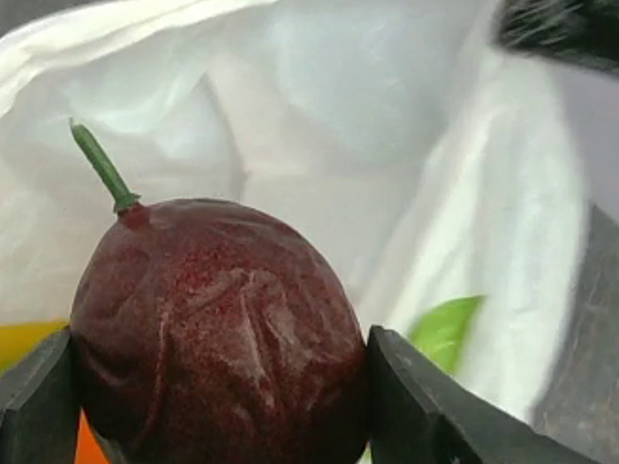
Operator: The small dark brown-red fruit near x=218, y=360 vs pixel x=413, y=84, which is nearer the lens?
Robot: It's the small dark brown-red fruit near x=218, y=360.
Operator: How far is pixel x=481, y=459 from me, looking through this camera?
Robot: It's 3.4 inches away.
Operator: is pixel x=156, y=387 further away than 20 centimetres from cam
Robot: No
